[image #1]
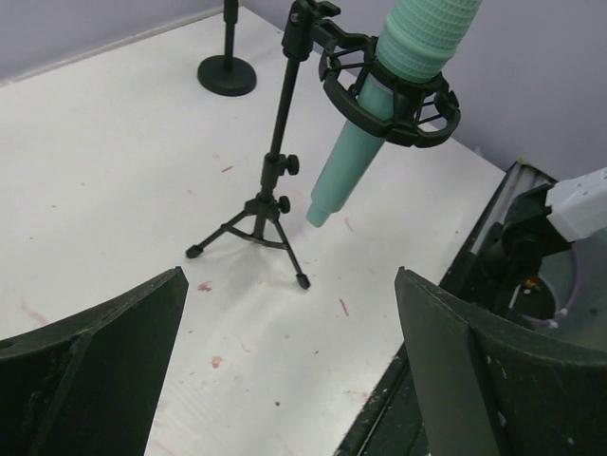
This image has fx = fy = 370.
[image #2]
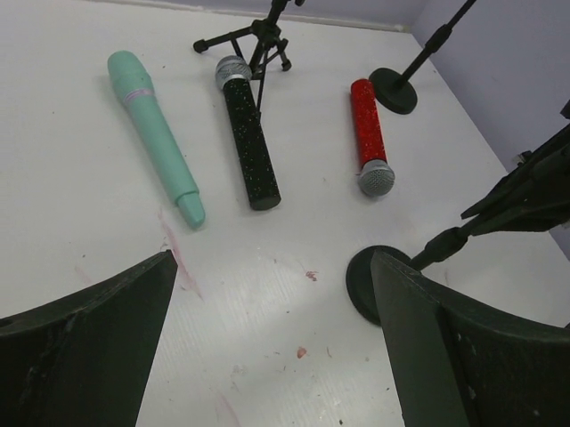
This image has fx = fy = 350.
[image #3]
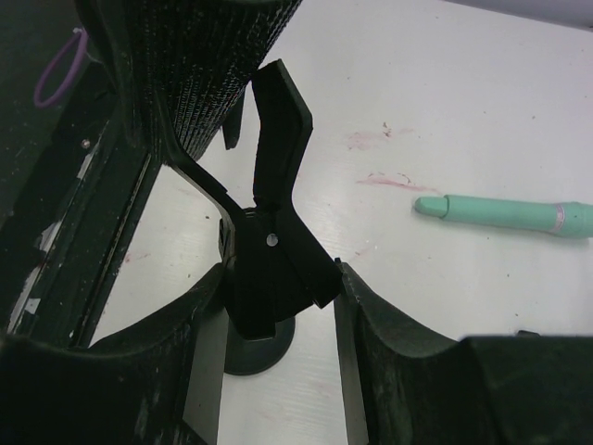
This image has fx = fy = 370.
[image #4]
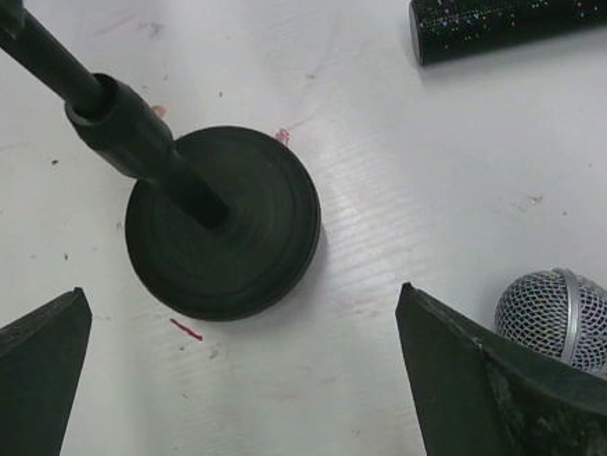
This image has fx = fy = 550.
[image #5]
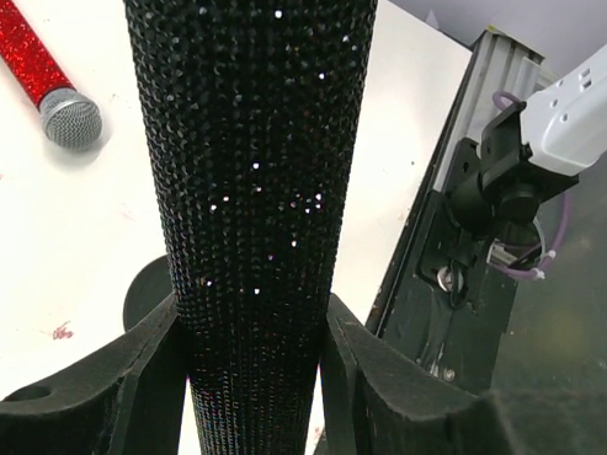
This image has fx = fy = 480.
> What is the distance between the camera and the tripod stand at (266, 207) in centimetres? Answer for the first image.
It's about 43 centimetres away.
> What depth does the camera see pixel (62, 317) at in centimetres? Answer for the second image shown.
About 8 centimetres.
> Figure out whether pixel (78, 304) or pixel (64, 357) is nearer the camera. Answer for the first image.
Pixel (64, 357) is closer to the camera.
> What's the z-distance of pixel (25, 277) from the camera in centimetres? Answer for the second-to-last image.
Around 34 centimetres.
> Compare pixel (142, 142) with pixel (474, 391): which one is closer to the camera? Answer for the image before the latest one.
Going with pixel (474, 391).
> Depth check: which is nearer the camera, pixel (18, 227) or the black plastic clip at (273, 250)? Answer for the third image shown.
It's the black plastic clip at (273, 250).
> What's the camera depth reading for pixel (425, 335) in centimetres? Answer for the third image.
Close to 8 centimetres.
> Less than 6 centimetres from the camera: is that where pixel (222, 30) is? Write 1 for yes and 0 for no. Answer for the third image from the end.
0
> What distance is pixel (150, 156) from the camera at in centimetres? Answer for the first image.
Looks like 56 centimetres.
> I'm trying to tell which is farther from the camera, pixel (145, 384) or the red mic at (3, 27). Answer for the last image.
The red mic at (3, 27) is the farther one.
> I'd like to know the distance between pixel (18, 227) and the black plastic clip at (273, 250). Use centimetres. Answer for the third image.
It's about 43 centimetres.
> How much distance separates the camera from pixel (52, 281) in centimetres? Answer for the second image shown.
Pixel (52, 281) sits about 32 centimetres away.
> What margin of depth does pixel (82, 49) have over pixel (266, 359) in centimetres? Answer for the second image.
8 centimetres, approximately.
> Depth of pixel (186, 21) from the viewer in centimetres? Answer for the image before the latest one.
That's 40 centimetres.
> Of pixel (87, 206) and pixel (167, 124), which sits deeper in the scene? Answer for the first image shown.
pixel (167, 124)
